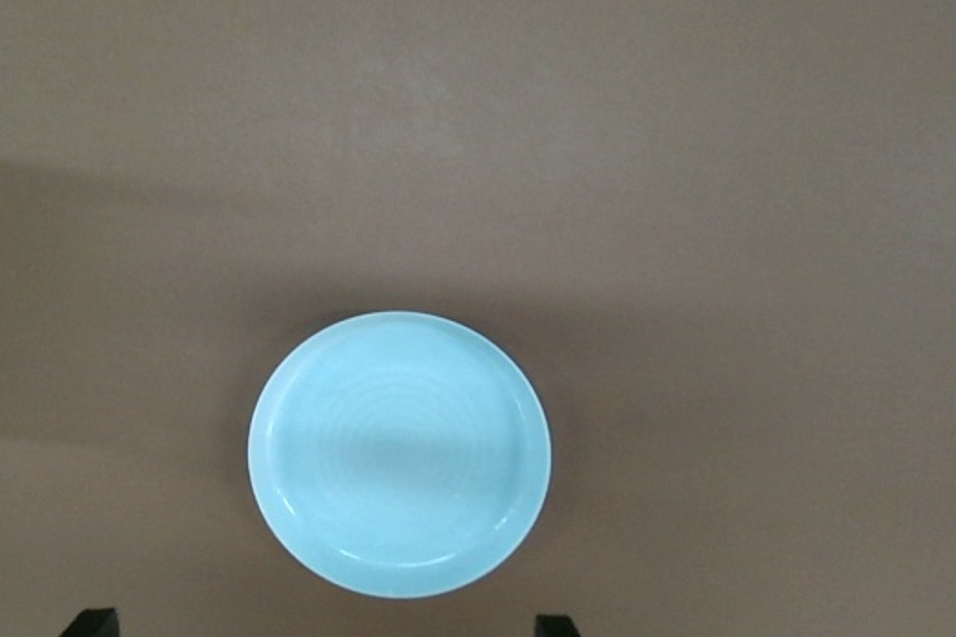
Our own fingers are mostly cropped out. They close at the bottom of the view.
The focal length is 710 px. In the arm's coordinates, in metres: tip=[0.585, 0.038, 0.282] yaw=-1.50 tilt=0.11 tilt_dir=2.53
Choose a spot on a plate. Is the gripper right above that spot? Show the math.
Plate: pixel (398, 453)
Spot straight below the gripper: (389, 381)
Offset right in the picture ~ 0.005 m
Offset up in the picture ~ -0.046 m
Picture right, in the arm's axes = (cos(yaw), sin(yaw)) = (cos(-1.50), sin(-1.50)) = (0.071, -0.997)
Picture up, in the arm's axes = (-sin(yaw), cos(yaw)) = (0.997, 0.071)
Move = offset right * picture right + offset up * picture up = 0.005 * (0.071, -0.997) + (-0.046) * (0.997, 0.071) = (-0.046, -0.008) m
Goal = tip + move = (0.585, 0.038) + (-0.046, -0.008) = (0.539, 0.030) m
Distance to move = sqrt((-0.046)**2 + (-0.008)**2) = 0.047 m
Lined up (within 0.02 m)? 0.047 >= 0.02, so no
